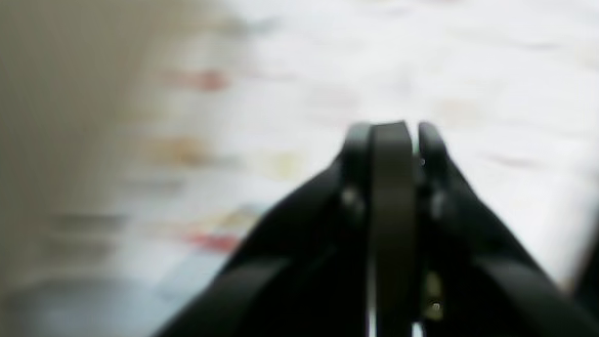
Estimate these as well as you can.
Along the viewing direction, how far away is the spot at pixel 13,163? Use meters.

About 0.206 m from the camera.

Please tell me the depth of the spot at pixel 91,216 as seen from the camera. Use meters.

Roughly 0.198 m from the viewpoint.

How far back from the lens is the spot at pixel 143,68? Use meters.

Looks like 0.206 m.

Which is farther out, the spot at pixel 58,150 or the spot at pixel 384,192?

the spot at pixel 58,150

